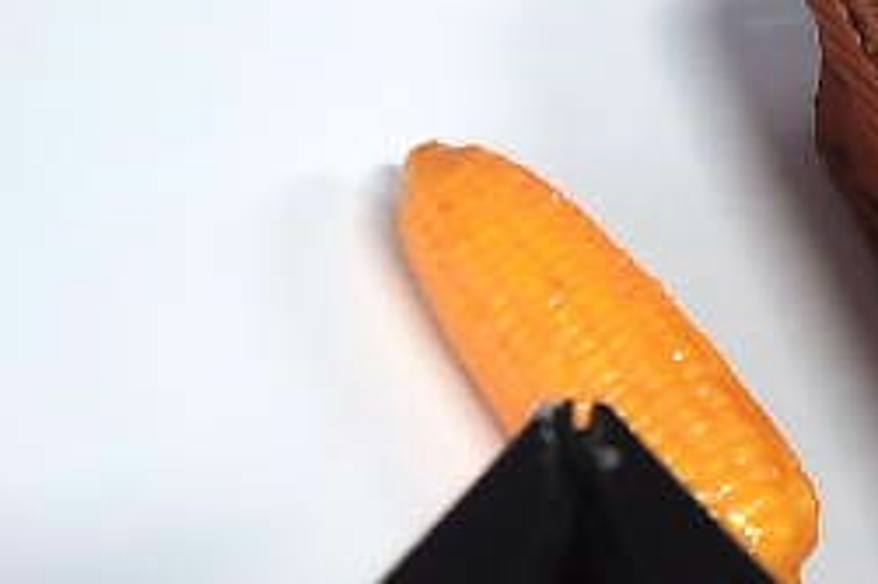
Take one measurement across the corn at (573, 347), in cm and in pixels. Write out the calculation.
Physical span ≈ 12.6 cm
Opposite edges: (406, 190), (801, 562)
Span in the image = √((801 - 406)² + (562 - 190)²) = 543 px
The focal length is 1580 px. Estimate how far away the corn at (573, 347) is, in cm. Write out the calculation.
Depth = focal length × physical span / span in the image = 1580 × 12.6 / 543 = 36.7 cm
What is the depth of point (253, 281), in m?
0.383
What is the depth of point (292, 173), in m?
0.408
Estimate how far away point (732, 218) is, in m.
0.458
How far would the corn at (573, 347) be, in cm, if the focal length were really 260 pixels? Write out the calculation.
Depth = focal length × physical span / span in the image = 260 × 12.6 / 543 = 6.0 cm
